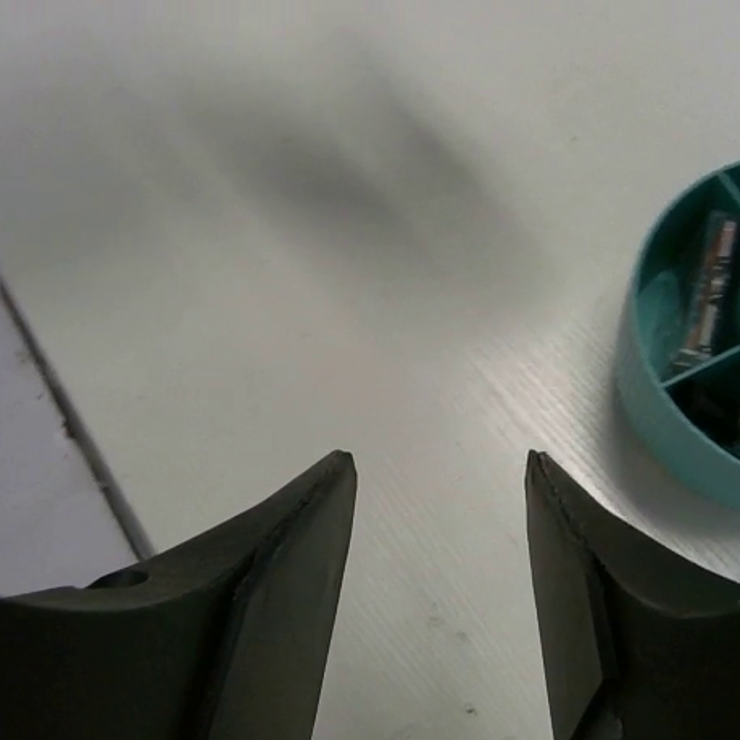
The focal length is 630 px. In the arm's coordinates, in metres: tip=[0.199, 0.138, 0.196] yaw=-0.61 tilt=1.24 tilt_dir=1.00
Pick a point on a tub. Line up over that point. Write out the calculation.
Tub: at (676, 419)
Where the gripper would land: (489, 554)
Offset right in the image ≈ 0.078 m
Offset up in the image ≈ 0.040 m
Image right, in the arm's axes = (cos(yaw), sin(yaw)) = (cos(-0.61), sin(-0.61)) = (0.820, -0.573)
Image up, in the arm's axes = (-sin(yaw), cos(yaw)) = (0.573, 0.820)
Move = offset right × image right + offset up × image up = 0.078 × (0.820, -0.573) + 0.040 × (0.573, 0.820) = (0.087, -0.012) m
New position = tip + move = (0.199, 0.138) + (0.087, -0.012) = (0.286, 0.126) m
Distance to move = √(0.087² + (-0.012)²) = 0.088 m
Lined up already (within 0.02 m)? 0.088 ≥ 0.02, so no
